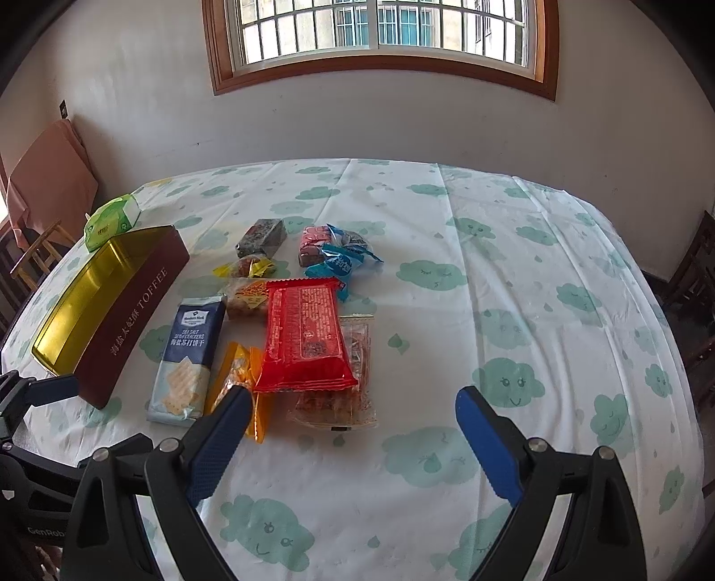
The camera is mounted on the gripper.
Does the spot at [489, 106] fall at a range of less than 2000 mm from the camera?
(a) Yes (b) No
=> a
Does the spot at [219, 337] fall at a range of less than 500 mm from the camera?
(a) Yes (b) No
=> a
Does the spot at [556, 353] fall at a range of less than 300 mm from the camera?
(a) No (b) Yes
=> b
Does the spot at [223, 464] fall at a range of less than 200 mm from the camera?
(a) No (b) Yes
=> b
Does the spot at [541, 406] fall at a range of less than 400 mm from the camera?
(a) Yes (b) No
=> a
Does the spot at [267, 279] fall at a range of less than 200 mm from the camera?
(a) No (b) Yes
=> a
